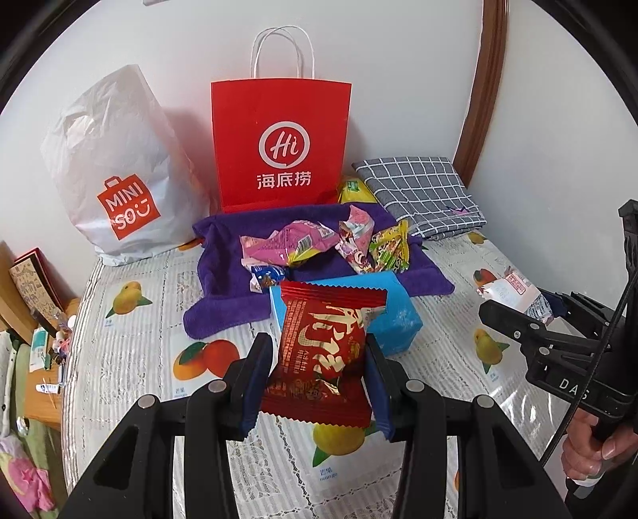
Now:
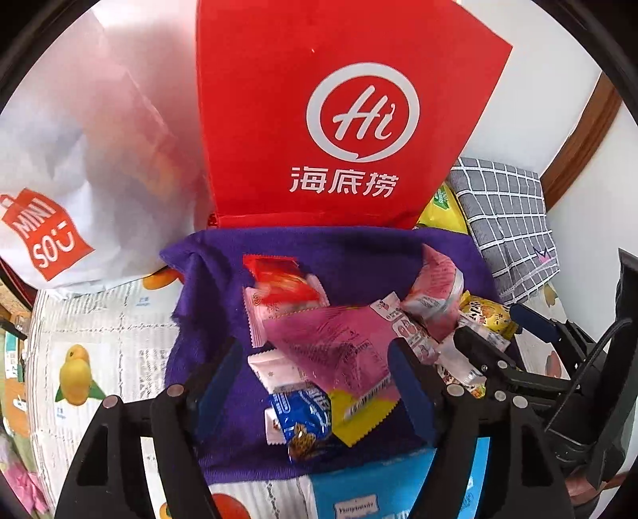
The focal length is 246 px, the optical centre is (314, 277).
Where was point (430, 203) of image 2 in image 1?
[345, 189]
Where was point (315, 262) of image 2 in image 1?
[276, 227]
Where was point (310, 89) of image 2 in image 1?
[258, 138]
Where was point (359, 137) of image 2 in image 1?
[284, 155]
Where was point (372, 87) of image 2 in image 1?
[283, 131]
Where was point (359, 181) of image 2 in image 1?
[291, 178]
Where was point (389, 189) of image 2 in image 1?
[308, 179]
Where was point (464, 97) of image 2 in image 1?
[331, 122]
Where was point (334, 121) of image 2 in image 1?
[271, 150]
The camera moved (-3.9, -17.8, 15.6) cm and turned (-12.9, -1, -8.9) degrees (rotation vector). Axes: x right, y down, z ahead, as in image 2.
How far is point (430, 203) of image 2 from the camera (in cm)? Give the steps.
In image 1: (345, 189)
Lens distortion: too large to triangulate
Estimated depth ≈ 27.7 cm
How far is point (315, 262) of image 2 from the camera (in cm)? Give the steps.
In image 1: (276, 227)
Lens distortion: small
With the camera's turn undone = (276, 227) rotated by (12.9, 1, 8.9) degrees = (291, 160)
Shift in y = 160 − 262 = -102 px
Pixels from centre = 160 − 277 = -117 px
Depth = (focal length × move down − pixels from centre × move ahead) ÷ shift = (246 × (-17.8) − (-117) × 15.6) ÷ (-102) = (-4378.8 − (-1825.2)) ÷ (-102) = -2553.6 ÷ (-102) = 25.0 cm
